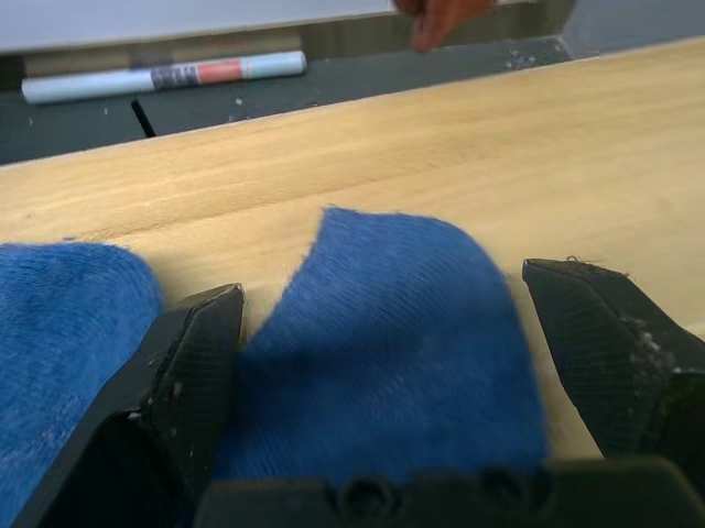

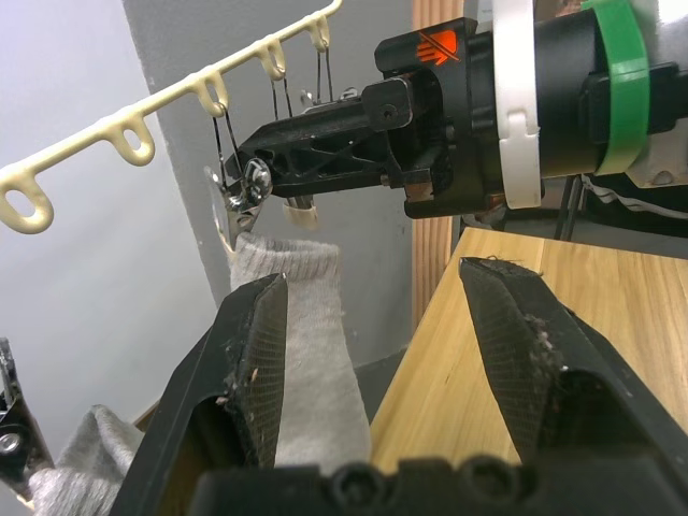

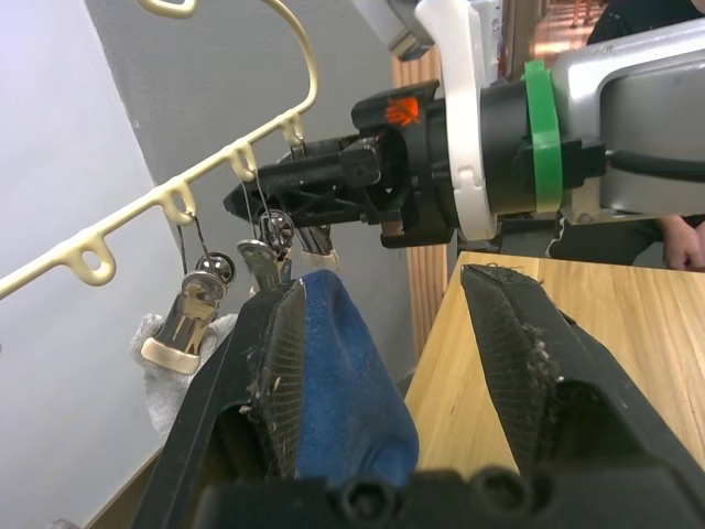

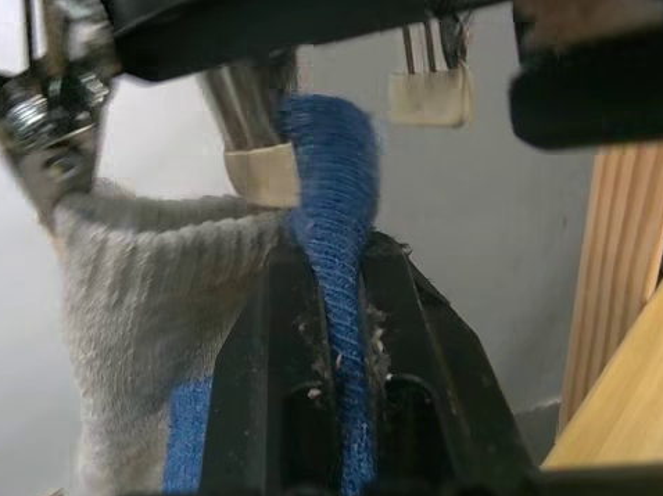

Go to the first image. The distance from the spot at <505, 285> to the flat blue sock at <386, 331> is four centimetres.
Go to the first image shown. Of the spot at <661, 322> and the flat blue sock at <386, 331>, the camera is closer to the spot at <661, 322>.
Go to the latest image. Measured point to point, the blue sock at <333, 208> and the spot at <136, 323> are four centimetres apart.
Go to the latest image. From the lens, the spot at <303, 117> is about nine centimetres away.
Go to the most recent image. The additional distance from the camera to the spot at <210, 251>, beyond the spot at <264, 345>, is two centimetres.
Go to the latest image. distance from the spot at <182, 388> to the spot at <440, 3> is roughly seven centimetres
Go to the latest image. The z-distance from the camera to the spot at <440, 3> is seven centimetres.
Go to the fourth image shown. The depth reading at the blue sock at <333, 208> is nine centimetres.
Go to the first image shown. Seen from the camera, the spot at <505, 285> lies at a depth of twelve centimetres.
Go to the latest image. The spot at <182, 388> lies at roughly nine centimetres from the camera.
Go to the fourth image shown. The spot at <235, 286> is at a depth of nine centimetres.
